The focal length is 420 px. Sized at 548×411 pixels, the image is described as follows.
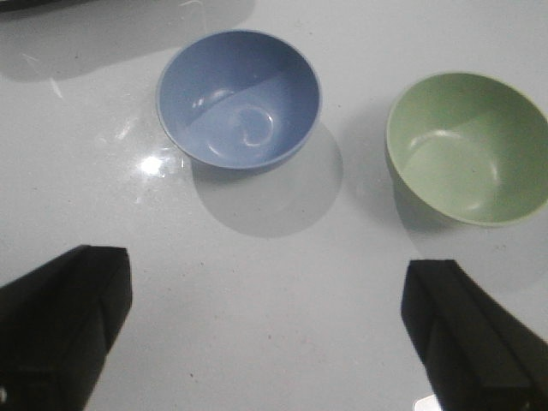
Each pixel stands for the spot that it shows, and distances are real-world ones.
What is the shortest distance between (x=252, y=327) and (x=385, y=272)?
0.380 ft

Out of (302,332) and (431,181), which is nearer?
(302,332)

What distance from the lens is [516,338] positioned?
0.078 m

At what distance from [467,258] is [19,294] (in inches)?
13.40

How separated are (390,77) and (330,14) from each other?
0.100 meters

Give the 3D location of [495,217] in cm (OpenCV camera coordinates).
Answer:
(17.3, 2.5, 33.3)

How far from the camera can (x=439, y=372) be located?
8.5cm

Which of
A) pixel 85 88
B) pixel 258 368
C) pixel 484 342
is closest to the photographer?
pixel 484 342

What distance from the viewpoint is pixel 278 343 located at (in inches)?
12.57

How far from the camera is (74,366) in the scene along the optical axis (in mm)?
75

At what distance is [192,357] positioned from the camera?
31.5cm

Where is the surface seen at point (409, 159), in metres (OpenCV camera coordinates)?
(0.123, -0.024, 0.384)

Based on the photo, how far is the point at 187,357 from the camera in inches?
12.39

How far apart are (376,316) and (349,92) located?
0.699 ft

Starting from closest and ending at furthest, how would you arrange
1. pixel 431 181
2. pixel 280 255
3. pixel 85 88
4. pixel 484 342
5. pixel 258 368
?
pixel 484 342, pixel 258 368, pixel 280 255, pixel 431 181, pixel 85 88

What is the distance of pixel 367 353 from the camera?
318mm

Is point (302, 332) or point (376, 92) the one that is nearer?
point (302, 332)

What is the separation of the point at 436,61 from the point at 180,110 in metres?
0.263

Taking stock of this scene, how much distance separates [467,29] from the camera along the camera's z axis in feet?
1.475

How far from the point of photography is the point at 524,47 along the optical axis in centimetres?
44.0

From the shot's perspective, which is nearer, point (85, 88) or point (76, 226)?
point (76, 226)

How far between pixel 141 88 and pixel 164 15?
0.096 m

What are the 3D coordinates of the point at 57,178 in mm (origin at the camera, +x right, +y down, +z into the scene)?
(-191, -7, 372)
